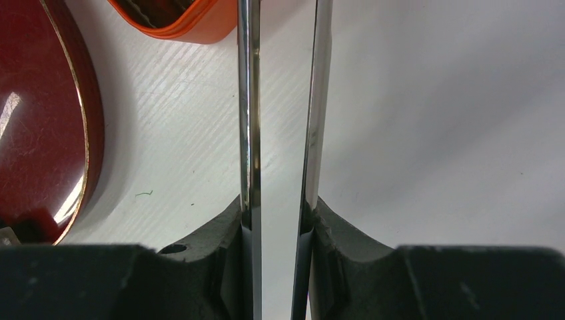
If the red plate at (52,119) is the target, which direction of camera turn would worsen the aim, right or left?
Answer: right
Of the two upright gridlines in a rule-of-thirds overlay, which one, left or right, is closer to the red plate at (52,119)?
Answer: left
